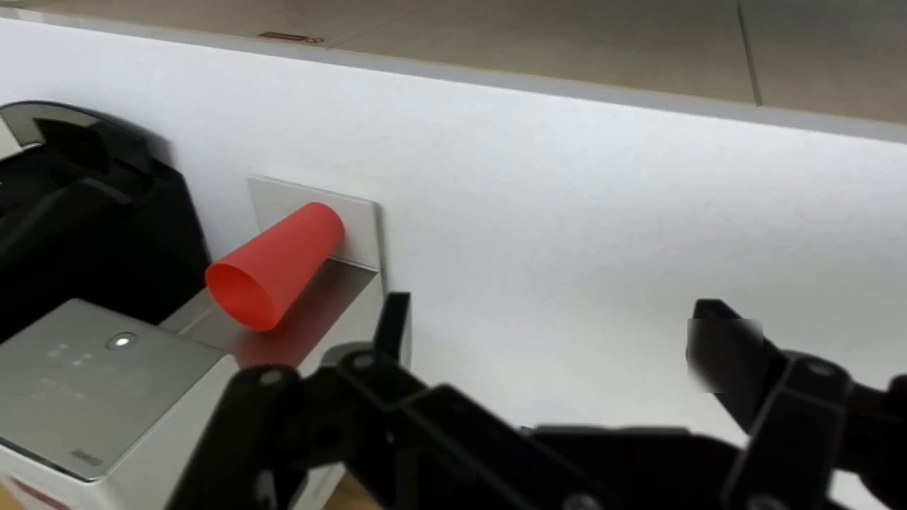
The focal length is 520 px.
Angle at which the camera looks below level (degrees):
49°
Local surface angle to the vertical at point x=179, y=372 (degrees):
1°
